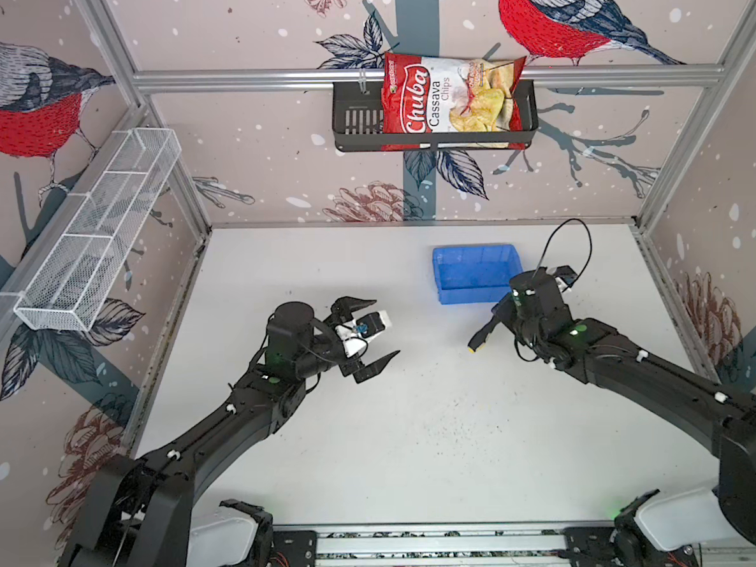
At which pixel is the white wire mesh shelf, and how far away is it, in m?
(77, 278), 0.726 m
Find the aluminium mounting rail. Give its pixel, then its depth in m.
(351, 557), 0.759 m
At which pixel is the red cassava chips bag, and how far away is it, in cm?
(423, 93), 89.1 cm
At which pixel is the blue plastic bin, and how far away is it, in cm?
(465, 275), 111.0 cm
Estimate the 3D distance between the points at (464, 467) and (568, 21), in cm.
86.6
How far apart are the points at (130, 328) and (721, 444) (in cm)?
101.8
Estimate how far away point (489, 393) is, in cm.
92.7
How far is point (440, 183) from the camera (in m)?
1.196
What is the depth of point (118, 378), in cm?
92.5
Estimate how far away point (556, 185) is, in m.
1.197
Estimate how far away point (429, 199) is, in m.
1.227
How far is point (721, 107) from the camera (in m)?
0.981
